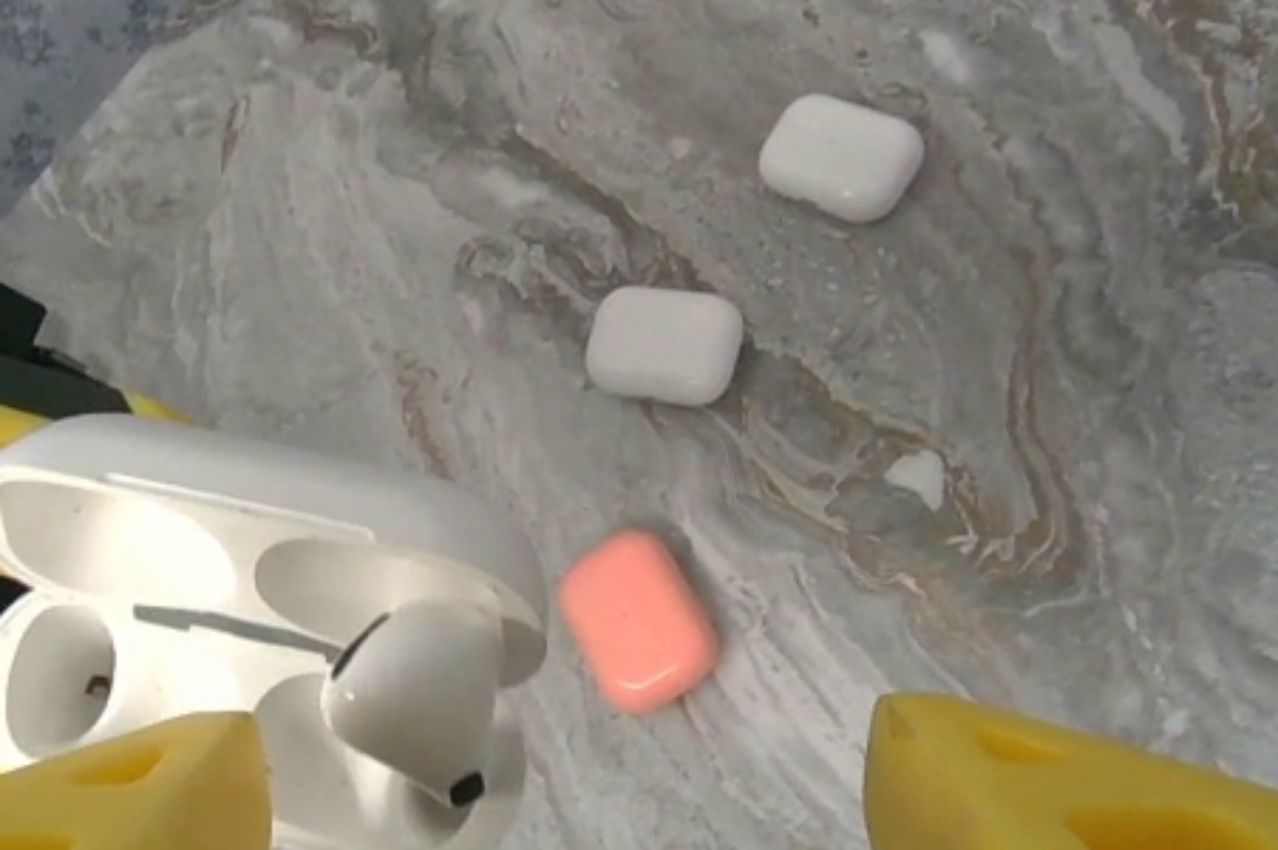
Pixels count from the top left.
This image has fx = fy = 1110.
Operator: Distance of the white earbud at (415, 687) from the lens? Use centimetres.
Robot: 9.9 cm
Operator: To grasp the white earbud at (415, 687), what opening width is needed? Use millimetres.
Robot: 16 mm
